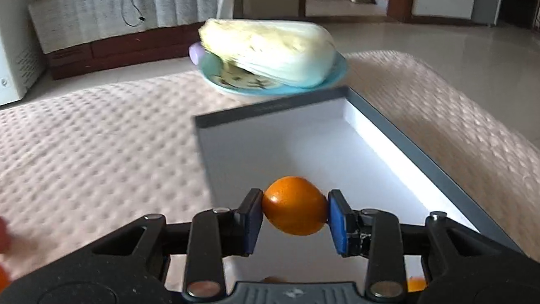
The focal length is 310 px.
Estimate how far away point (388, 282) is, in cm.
6.3
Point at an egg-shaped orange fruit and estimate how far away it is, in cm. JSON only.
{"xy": [293, 204], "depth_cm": 13.7}
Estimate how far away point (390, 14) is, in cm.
262.5
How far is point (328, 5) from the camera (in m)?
2.805
